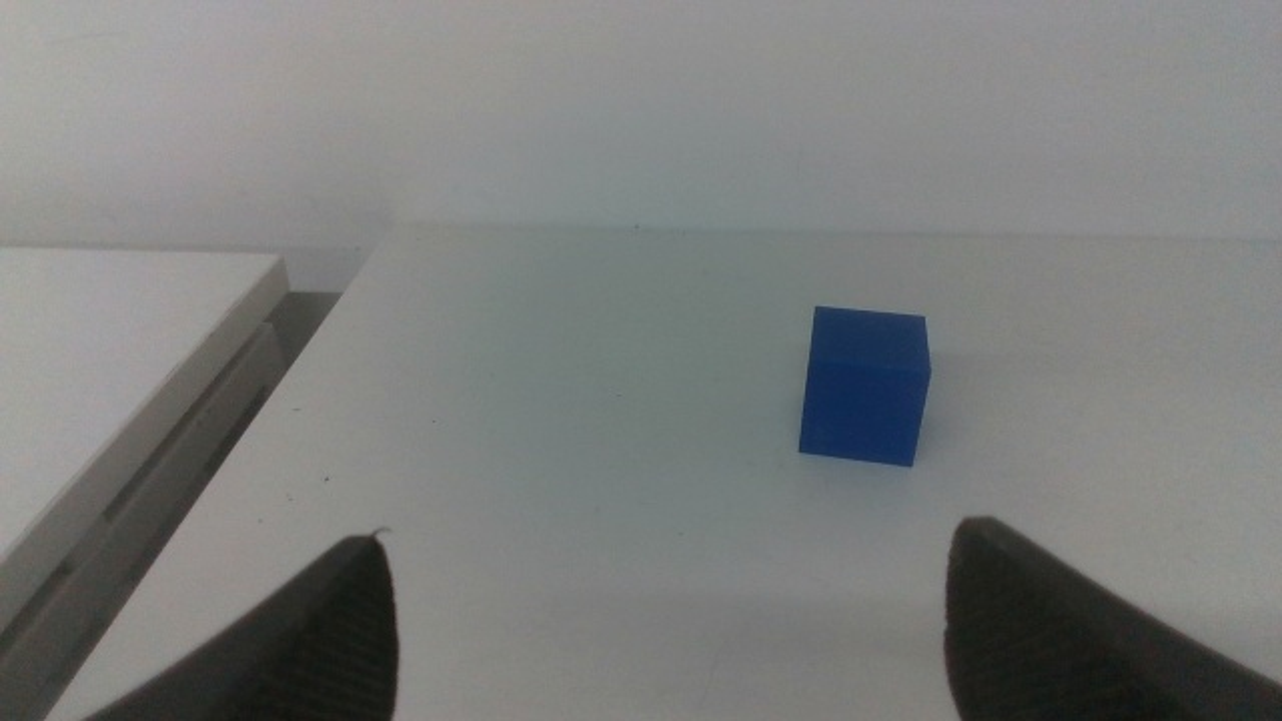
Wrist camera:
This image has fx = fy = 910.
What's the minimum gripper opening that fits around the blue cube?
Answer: 50 millimetres.
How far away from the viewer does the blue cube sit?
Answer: 383 millimetres.
